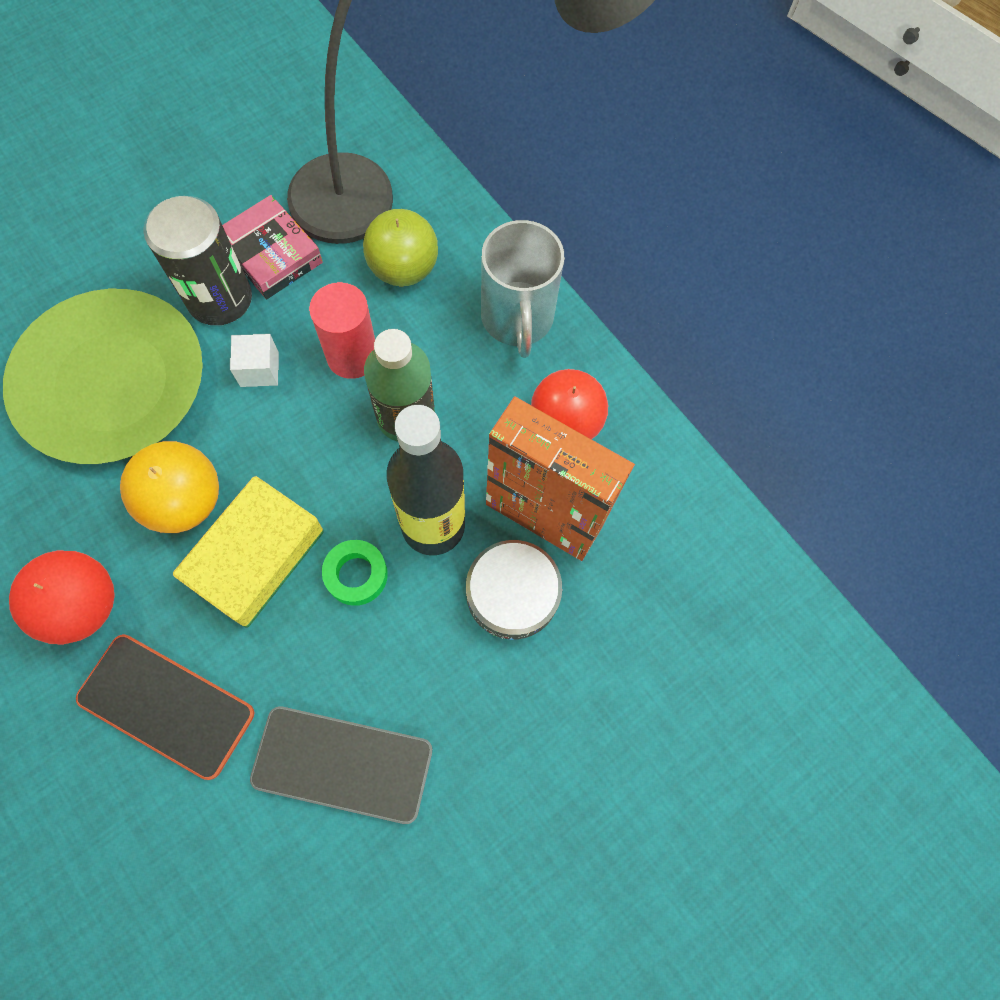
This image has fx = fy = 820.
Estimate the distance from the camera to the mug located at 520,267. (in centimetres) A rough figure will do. 83 cm
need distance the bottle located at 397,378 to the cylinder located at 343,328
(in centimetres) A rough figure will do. 8 cm
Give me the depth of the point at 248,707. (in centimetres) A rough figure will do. 71 cm
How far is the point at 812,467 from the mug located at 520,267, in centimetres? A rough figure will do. 84 cm
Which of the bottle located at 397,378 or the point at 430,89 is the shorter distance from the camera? the bottle located at 397,378
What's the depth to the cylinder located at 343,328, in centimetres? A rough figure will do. 73 cm
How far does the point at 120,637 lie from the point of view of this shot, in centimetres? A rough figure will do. 72 cm
